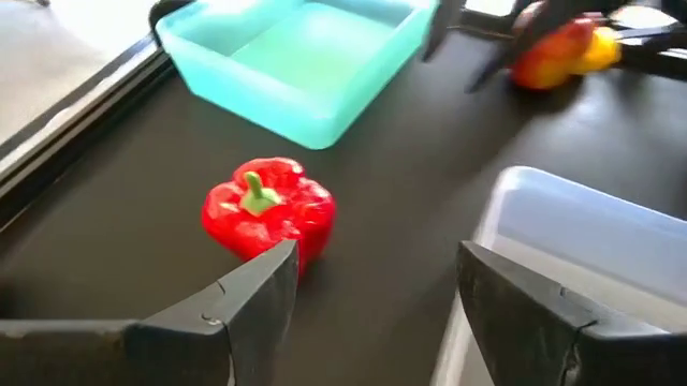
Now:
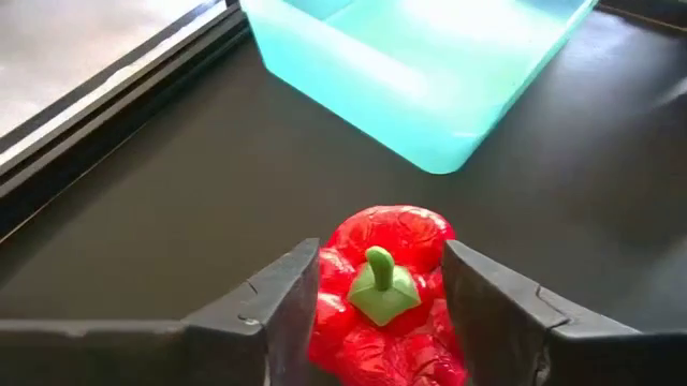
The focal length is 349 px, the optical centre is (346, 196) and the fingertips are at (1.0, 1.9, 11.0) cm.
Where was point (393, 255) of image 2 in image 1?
[264, 179]
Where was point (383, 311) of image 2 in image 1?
[258, 208]
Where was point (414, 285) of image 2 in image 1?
[277, 195]
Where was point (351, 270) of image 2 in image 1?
[242, 192]
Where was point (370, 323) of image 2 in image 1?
[252, 216]
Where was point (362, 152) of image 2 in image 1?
[264, 141]
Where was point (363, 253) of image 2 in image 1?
[246, 183]
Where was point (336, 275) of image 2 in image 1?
[233, 195]
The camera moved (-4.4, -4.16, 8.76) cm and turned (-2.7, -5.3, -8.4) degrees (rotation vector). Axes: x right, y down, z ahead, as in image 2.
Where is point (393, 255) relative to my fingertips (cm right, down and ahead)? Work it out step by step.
Match in image 1: (264, 179)
Lens distortion: small
With the camera's turn undone = (264, 179) rotated by (2.7, 5.3, 8.4) degrees = (302, 154)
Disparity in y = 154 - 255 = -101 px
Pixels from centre = 154 - 196 = -42 px
Depth = (focal length * move down - pixels from centre * move ahead) / disparity = (349 * (-4.16) - (-42) * 8.76) / (-101) = (-1451.84 - (-367.92)) / (-101) = -1083.92 / (-101) = 10.7 cm
Right of the camera = (x - centre x) * depth / focal length = (393 - 346) * 10.7 / 349 = 1.4 cm
Down from the camera = (y - centre y) * depth / focal length = (255 - 196) * 10.7 / 349 = 1.8 cm
From the fingertips = (right, down, depth) - fingertips = (1.4, 1.8, 10.7) - (1.0, 1.9, 11.0) = (0.4, -0.1, -0.3) cm
Between the fingers? yes
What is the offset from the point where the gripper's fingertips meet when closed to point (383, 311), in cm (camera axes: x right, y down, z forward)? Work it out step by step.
Match in image 1: (258, 208)
Lens distortion: small
With the camera's turn undone = (258, 208) rotated by (2.7, 5.3, 8.4) degrees = (292, 181)
Disparity in y = 181 - 311 = -130 px
Pixels from centre = 181 - 196 = -15 px
Depth = (focal length * move down - pixels from centre * move ahead) / disparity = (349 * (-4.16) - (-15) * 8.76) / (-130) = (-1451.84 - (-131.4)) / (-130) = -1320.44 / (-130) = 10.2 cm
Right of the camera = (x - centre x) * depth / focal length = (383 - 346) * 10.2 / 349 = 1.1 cm
Down from the camera = (y - centre y) * depth / focal length = (311 - 196) * 10.2 / 349 = 3.4 cm
From the fingertips = (right, down, depth) - fingertips = (1.1, 3.4, 10.2) - (1.0, 1.9, 11.0) = (0.1, 1.5, -0.8) cm
Between the fingers? maybe
